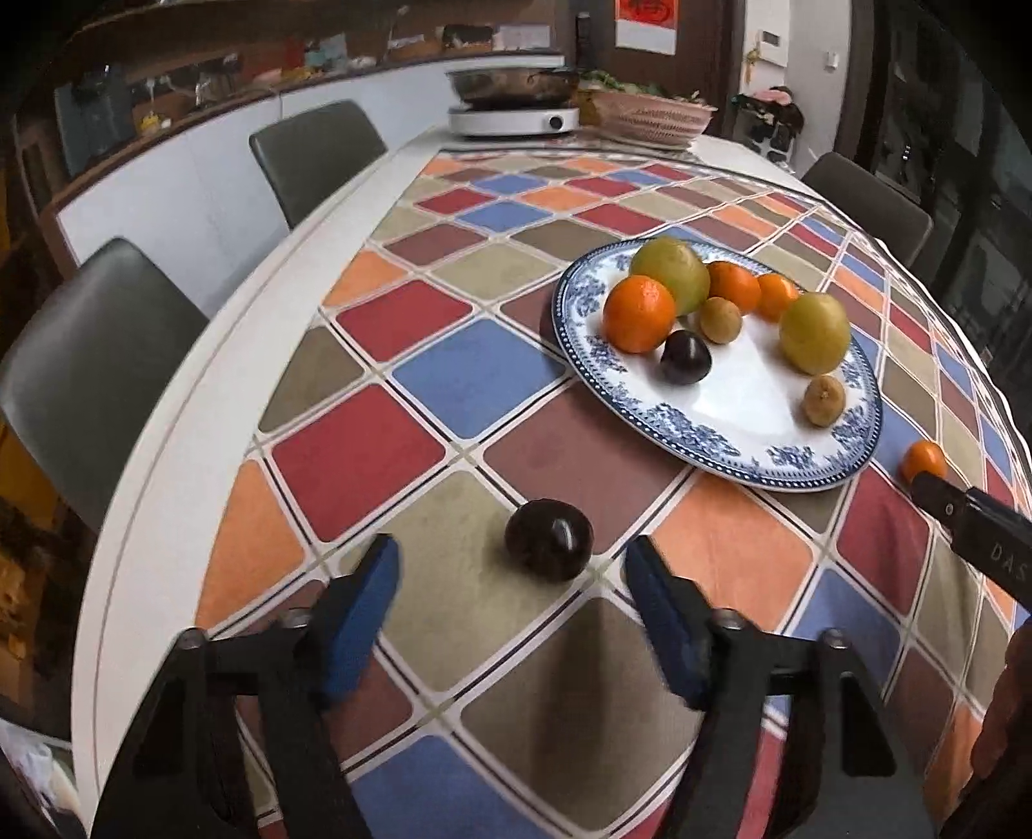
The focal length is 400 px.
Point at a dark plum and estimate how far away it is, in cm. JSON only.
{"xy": [549, 537], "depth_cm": 12.4}
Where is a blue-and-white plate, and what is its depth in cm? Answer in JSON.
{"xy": [740, 423], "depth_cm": 17.0}
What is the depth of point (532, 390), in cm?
19.2
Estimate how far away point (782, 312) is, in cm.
21.1
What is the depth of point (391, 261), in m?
0.28
